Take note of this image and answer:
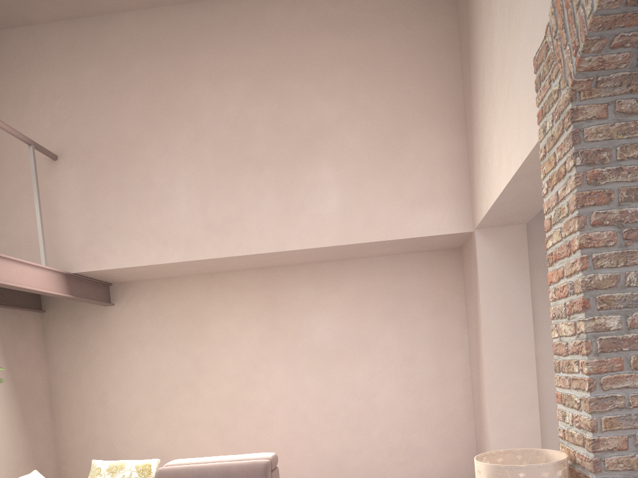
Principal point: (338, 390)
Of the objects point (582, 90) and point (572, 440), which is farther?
point (572, 440)

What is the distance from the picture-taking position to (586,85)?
2.08m

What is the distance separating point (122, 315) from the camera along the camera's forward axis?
17.7 feet

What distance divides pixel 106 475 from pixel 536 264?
3.53 m

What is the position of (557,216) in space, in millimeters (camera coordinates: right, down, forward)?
(914, -724, 2354)

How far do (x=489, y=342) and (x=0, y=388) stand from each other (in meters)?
4.07

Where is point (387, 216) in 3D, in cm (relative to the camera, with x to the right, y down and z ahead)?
(39, -137, 447)

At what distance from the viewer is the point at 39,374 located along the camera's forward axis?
534 centimetres

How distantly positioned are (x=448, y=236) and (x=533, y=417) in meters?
1.59

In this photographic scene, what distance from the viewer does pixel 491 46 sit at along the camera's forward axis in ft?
10.9

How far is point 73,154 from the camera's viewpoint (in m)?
4.64

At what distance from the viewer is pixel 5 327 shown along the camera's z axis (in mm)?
4908

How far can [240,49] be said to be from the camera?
4.48 m

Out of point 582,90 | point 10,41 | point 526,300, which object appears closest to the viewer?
point 582,90

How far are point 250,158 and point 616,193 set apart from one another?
318 cm

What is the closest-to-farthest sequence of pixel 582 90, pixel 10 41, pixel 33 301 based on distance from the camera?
pixel 582 90 < pixel 10 41 < pixel 33 301

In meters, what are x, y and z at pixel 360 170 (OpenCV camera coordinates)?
(0.18, -1.74, 4.46)

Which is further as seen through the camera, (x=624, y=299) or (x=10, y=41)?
(x=10, y=41)

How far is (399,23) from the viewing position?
4375 millimetres

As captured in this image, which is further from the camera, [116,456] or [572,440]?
[116,456]

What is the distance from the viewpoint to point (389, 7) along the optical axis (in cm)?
437

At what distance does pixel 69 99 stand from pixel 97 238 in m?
1.14

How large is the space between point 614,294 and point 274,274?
3.59 metres
